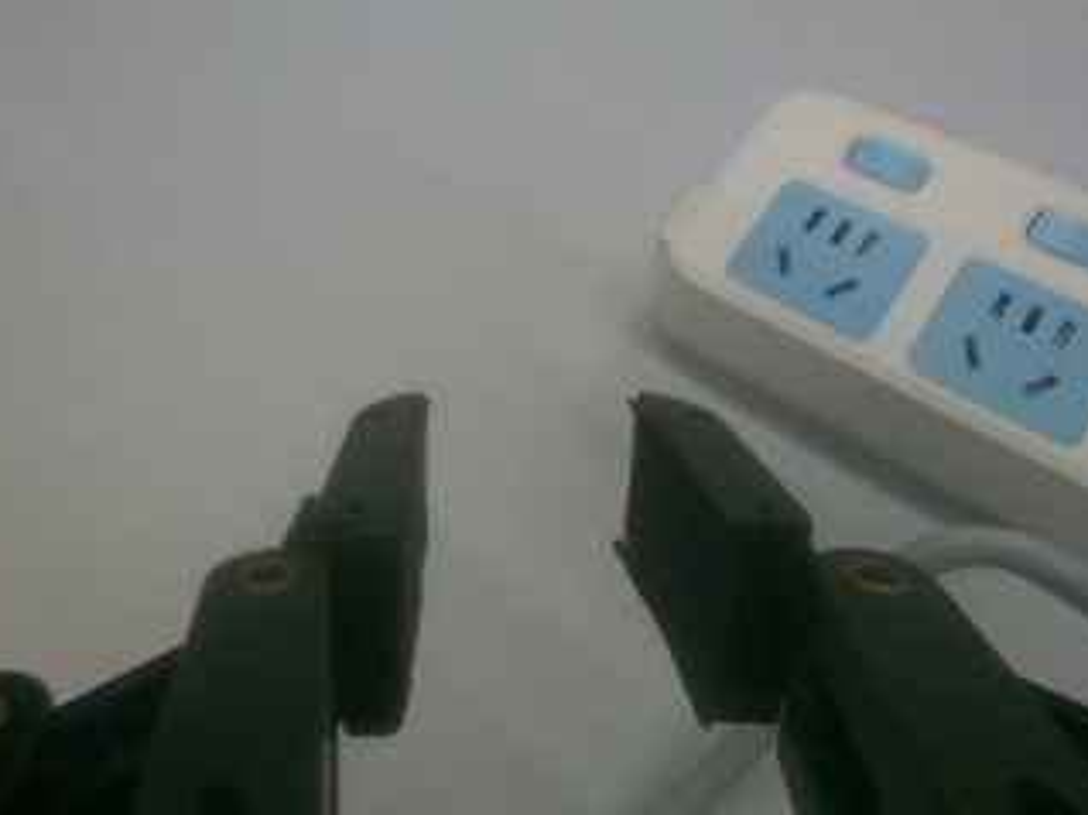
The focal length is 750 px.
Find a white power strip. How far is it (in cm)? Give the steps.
Location: (922, 289)
Edges: (904, 467), (1060, 186)
Size in the image = sqrt((1060 - 904)^2 + (467 - 186)^2) = 321 px
Physical size: about 7.5 cm
Depth = focal length * physical size / size in the image = 750 * 7.5 / 321 = 17.5 cm
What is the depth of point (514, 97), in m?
0.24
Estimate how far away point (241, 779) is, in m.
0.05
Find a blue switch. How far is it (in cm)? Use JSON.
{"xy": [1062, 234], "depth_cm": 16.4}
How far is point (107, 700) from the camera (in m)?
0.06
